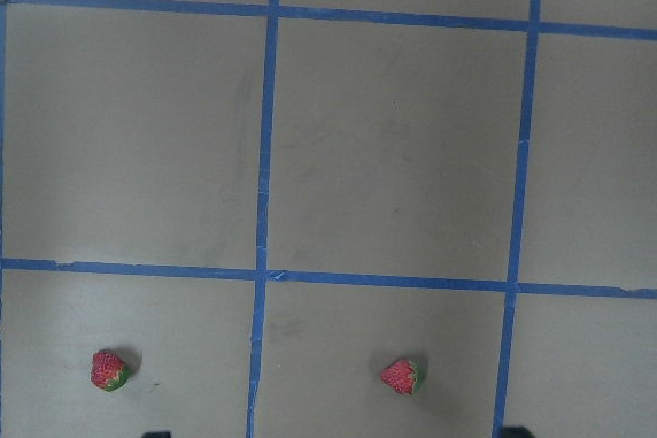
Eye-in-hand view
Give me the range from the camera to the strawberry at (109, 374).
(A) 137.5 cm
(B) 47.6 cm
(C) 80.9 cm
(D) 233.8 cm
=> (B)
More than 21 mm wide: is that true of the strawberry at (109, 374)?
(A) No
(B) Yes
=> (B)
